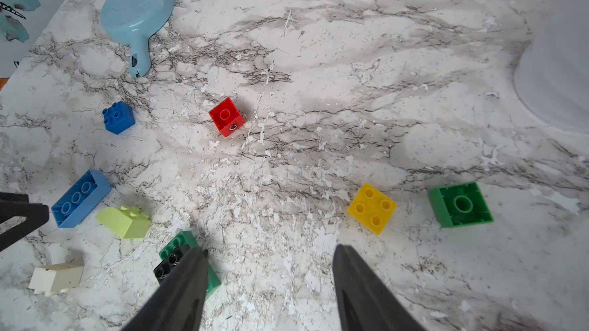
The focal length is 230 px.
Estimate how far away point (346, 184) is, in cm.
24.0
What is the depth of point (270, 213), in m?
0.247
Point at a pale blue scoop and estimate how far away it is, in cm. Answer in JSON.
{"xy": [137, 10], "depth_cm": 38.2}
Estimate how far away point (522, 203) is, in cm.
20.2
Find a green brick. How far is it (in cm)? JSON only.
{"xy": [458, 204], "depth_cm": 20.0}
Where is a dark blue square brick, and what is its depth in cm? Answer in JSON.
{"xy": [118, 115], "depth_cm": 31.2}
